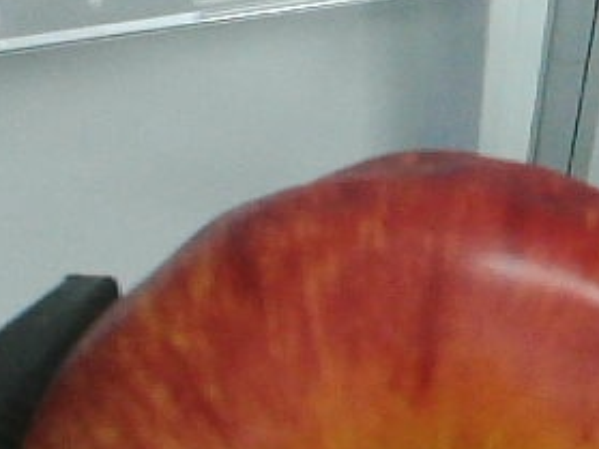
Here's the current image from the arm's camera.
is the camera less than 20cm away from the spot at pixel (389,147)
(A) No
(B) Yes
(A) No

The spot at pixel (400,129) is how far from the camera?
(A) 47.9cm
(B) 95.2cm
(A) 47.9cm

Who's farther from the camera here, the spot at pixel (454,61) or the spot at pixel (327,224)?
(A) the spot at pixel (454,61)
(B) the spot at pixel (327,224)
(A) the spot at pixel (454,61)

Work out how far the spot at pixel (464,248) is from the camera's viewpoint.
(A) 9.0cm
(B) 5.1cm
(A) 9.0cm

